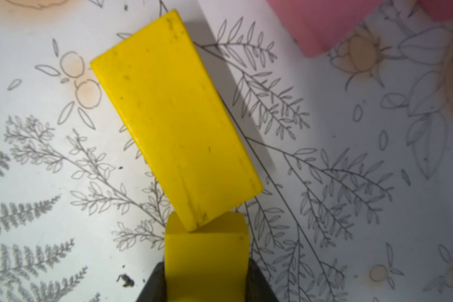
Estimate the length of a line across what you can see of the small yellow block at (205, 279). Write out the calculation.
Physical size ≈ 2.8 cm
Opposite edges: (165, 279), (246, 279)
Apparent size = 246 - 165 = 81 px
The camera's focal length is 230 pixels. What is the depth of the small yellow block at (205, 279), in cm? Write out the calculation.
Distance = focal length * physical size / apparent size = 230 * 2.8 / 81 = 8.0 cm
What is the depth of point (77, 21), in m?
0.080
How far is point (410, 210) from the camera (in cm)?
9.8
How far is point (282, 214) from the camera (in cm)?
9.6
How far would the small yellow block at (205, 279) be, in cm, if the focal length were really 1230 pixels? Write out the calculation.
Distance = focal length * physical size / apparent size = 1230 * 2.8 / 81 = 42.5 cm
